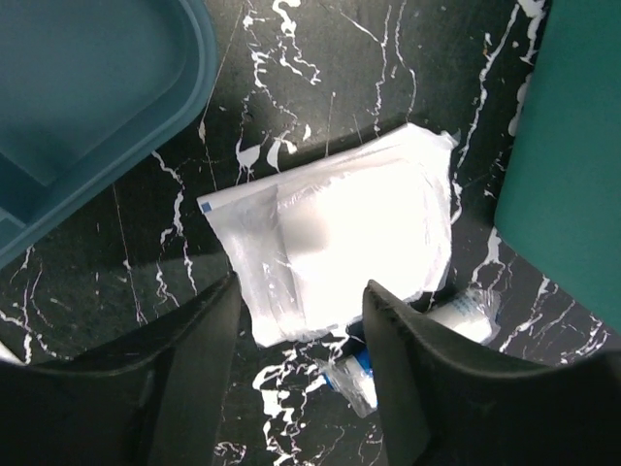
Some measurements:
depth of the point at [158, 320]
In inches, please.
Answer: 3.8 in.
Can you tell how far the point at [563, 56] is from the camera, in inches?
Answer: 5.8 in.
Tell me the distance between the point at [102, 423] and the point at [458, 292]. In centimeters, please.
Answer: 21.5 cm.
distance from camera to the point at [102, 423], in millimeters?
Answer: 56 mm.
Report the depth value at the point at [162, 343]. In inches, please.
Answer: 3.2 in.
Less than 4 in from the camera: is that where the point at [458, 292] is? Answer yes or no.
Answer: No.
